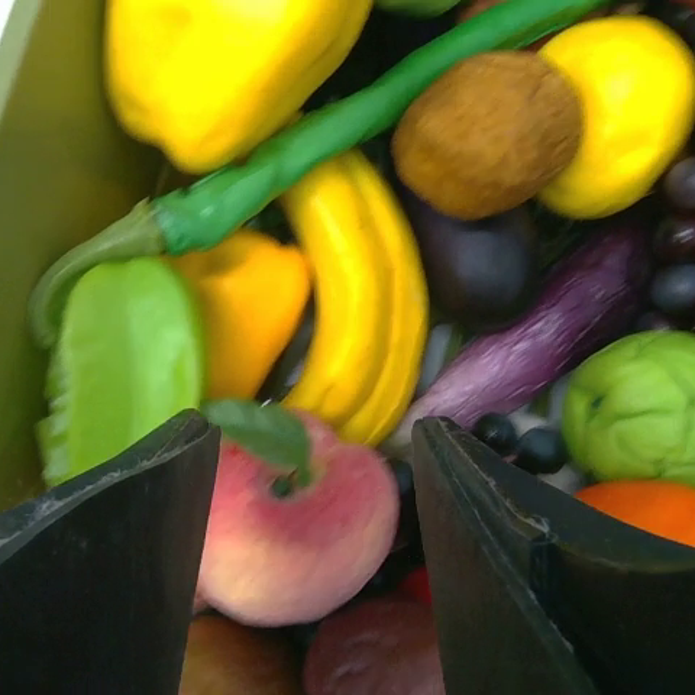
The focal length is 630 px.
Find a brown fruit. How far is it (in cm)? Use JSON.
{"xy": [487, 131], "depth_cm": 19.8}
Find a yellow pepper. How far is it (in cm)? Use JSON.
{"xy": [217, 64], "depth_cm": 17.2}
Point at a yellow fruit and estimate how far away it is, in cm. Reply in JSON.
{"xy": [623, 58], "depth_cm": 22.4}
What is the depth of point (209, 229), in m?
0.195
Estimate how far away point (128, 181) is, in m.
0.224
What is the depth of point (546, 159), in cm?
20.6
